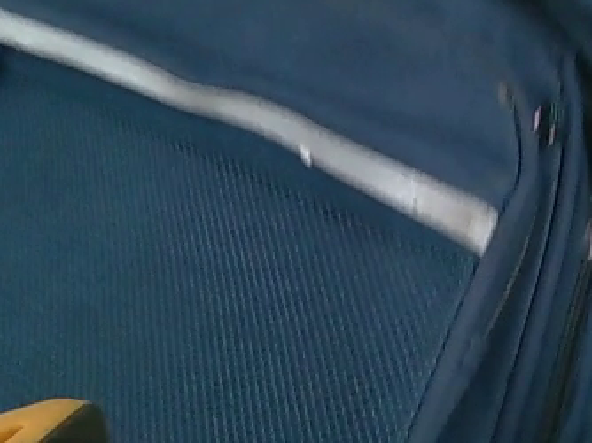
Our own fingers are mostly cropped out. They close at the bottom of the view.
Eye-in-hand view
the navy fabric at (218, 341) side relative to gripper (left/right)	left
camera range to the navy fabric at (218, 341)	18 centimetres
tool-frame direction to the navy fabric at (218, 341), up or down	down
